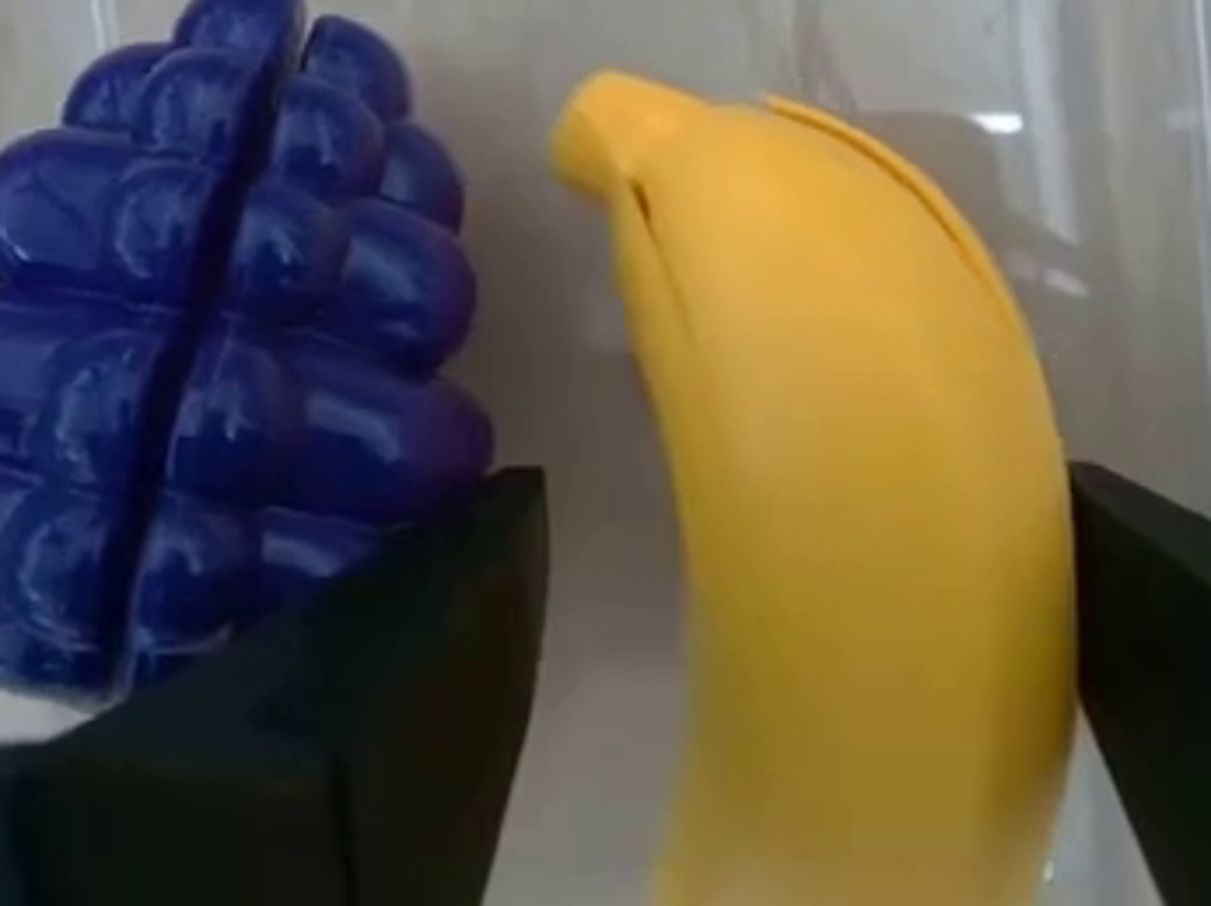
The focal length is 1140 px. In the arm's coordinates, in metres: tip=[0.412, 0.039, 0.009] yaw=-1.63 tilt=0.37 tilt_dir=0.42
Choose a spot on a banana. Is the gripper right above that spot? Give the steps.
Banana: pixel (838, 470)
Spot straight below the gripper: (795, 509)
Error right in the image ≈ 0.005 m
Error up in the image ≈ 0.007 m
Image right, in the arm's axes = (cos(yaw), sin(yaw)) = (cos(-1.63), sin(-1.63)) = (-0.059, -0.998)
Image up, in the arm's axes = (-sin(yaw), cos(yaw)) = (0.998, -0.059)
Move = error right × image right + error up × image up = 0.005 × (-0.059, -0.998) + 0.007 × (0.998, -0.059) = (0.007, -0.005) m
New position = tip + move = (0.412, 0.039) + (0.007, -0.005) = (0.419, 0.034) m
Length of the move = √(0.007² + (-0.005)²) = 0.009 m
Lined up (within 0.02 m)? 0.009 < 0.02, so yes
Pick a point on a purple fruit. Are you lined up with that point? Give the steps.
Purple fruit: pixel (190, 400)
Spot straight below the gripper: (795, 509)
Error right in the image ≈ -0.041 m
Error up in the image ≈ 0.014 m
Image right, in the arm's axes = (cos(yaw), sin(yaw)) = (cos(-1.63), sin(-1.63)) = (-0.059, -0.998)
Image up, in the arm's axes = (-sin(yaw), cos(yaw)) = (0.998, -0.059)
Move = error right × image right + error up × image up = -0.041 × (-0.059, -0.998) + 0.014 × (0.998, -0.059) = (0.016, 0.040) m
New position = tip + move = (0.412, 0.039) + (0.016, 0.040) = (0.428, 0.079) m
Length of the move = √(0.016² + 0.040²) = 0.043 m
Lined up (within 0.02 m)? 0.043 ≥ 0.02, so no
